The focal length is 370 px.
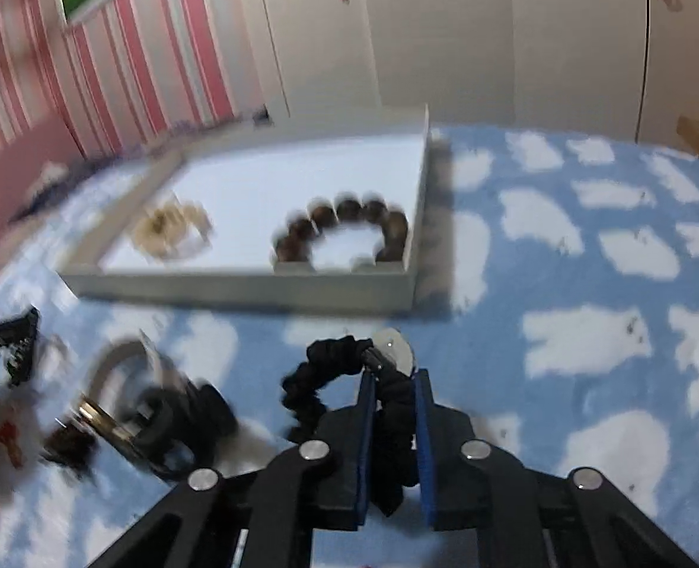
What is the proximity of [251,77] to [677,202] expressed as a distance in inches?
74.92

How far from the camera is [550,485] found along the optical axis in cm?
6.2

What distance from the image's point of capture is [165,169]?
0.409m

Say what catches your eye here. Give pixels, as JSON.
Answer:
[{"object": "clear round charm", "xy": [396, 348]}]

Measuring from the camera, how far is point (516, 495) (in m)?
0.056

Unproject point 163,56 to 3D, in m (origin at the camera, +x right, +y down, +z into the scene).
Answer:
(-1.121, -1.293, 1.607)

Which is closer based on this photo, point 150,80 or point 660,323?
point 660,323

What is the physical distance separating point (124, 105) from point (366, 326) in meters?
2.586

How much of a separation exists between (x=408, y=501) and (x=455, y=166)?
0.892 feet

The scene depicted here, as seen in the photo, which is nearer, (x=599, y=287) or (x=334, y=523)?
(x=334, y=523)

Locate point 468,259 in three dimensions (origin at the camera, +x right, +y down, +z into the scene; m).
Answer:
(0.074, -0.015, 0.218)

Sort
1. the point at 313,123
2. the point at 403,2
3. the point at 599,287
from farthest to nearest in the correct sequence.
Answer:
the point at 403,2 > the point at 313,123 > the point at 599,287

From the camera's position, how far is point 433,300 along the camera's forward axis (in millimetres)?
202

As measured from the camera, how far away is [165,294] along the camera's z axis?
23.6 cm

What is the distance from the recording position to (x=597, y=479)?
55 millimetres

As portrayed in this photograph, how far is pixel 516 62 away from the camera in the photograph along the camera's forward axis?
805 millimetres

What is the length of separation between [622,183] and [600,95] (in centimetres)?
84.4

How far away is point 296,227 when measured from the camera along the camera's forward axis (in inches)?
9.90
